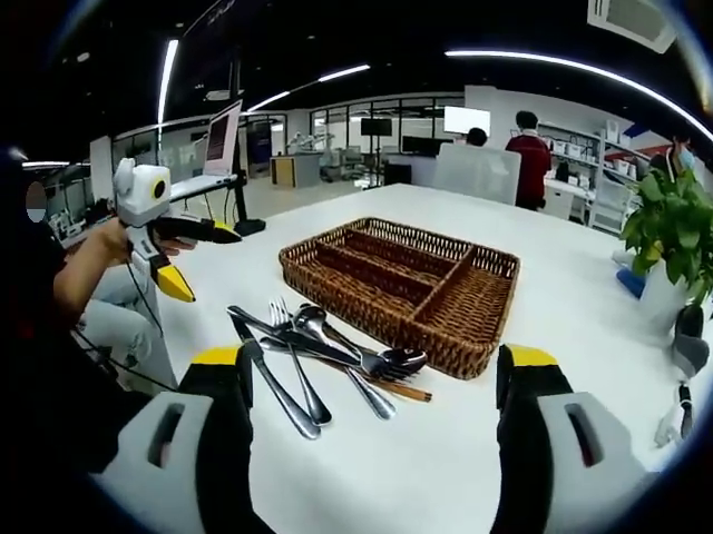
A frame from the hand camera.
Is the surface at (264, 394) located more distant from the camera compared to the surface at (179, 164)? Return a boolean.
False
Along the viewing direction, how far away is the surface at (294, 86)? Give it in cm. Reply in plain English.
That's 424.5 centimeters.
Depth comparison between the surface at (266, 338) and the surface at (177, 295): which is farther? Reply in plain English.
That would be the surface at (266, 338).
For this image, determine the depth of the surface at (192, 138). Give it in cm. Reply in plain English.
It's about 410.2 centimeters away.
